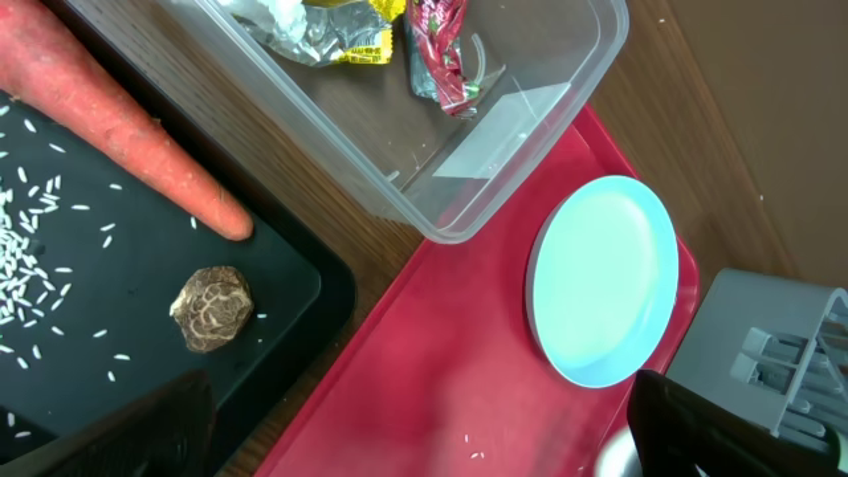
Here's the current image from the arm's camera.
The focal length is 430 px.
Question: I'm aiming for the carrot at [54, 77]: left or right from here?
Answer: Left.

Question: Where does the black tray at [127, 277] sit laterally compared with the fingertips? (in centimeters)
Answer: 15.6 cm left.

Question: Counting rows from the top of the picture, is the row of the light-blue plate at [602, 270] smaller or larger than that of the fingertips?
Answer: Smaller.

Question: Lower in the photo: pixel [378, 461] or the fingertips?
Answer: Pixel [378, 461].

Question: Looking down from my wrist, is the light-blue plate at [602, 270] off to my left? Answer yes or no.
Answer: No.

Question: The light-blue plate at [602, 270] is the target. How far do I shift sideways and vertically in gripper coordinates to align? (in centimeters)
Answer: 16.2 cm right, 12.6 cm down.

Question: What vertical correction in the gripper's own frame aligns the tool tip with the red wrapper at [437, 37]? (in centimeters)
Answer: 6.8 cm up.

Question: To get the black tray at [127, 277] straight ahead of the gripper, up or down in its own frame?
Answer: Down.

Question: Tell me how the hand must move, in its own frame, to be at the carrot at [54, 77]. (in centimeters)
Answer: 15.4 cm left, 5.5 cm up, 11.8 cm forward.

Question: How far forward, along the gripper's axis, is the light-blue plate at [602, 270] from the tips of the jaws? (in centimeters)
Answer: 27.0 cm.

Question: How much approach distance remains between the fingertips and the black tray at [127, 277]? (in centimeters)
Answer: 12.1 cm.

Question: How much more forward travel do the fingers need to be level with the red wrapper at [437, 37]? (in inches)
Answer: 9.5 in.

